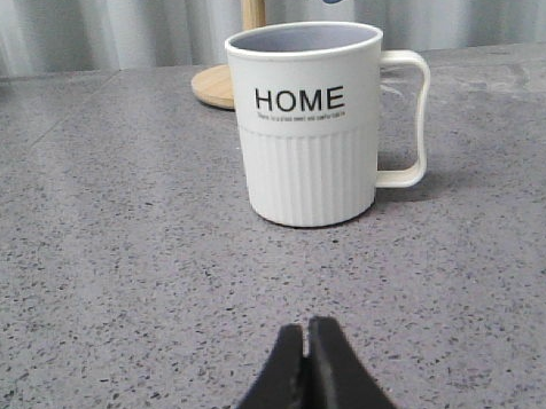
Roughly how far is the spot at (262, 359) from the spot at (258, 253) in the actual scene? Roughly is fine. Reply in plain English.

Estimated: 8cm.

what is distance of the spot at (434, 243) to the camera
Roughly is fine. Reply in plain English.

Depth: 28cm.

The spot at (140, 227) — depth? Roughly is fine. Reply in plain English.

33cm, roughly.

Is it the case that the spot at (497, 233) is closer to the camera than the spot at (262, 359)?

No.

